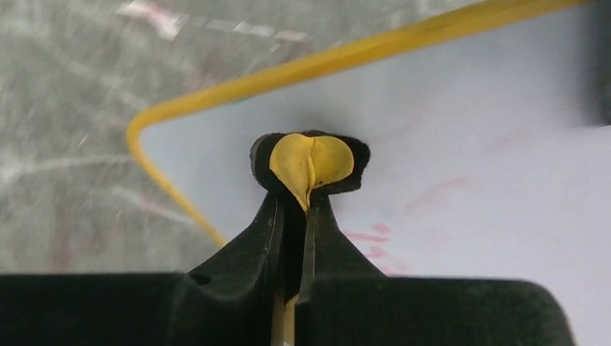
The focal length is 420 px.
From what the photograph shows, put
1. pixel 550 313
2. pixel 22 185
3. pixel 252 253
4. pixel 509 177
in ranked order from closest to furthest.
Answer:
pixel 550 313 → pixel 252 253 → pixel 509 177 → pixel 22 185

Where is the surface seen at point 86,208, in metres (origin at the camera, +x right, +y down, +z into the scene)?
(-0.119, 0.019, 0.231)

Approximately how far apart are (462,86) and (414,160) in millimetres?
34

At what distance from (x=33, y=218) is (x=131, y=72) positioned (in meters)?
0.091

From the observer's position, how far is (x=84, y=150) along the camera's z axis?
223mm

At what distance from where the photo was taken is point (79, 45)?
0.694ft

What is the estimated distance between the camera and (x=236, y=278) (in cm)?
7.6

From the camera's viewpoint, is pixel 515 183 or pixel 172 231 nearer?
pixel 515 183

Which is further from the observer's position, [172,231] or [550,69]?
[172,231]

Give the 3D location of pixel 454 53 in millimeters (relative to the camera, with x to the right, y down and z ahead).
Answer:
(39, -31, 107)

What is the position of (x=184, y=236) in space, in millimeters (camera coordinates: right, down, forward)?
(-74, 39, 259)

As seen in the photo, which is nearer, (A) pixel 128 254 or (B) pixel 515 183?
(B) pixel 515 183

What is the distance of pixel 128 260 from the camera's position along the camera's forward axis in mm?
247

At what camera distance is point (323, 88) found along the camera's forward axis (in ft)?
0.413

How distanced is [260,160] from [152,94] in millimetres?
129

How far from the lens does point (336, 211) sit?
0.556 feet

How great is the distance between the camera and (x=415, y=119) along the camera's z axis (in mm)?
128

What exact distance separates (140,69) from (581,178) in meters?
0.210

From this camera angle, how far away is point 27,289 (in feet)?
0.111

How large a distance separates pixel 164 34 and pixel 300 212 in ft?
0.518

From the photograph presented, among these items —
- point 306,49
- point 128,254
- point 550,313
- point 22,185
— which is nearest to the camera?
point 550,313

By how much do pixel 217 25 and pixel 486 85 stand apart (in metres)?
0.174

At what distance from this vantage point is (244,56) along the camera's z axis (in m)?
0.251
